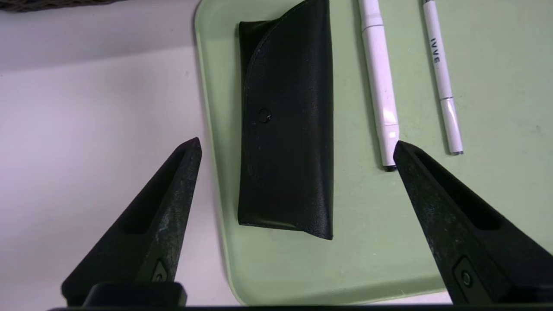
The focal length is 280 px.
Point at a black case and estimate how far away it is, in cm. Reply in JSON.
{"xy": [287, 176], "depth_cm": 19.1}
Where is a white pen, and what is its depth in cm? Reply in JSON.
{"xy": [373, 24], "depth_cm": 22.1}
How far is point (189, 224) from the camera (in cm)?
22.6
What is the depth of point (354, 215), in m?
0.227
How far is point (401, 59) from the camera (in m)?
0.233
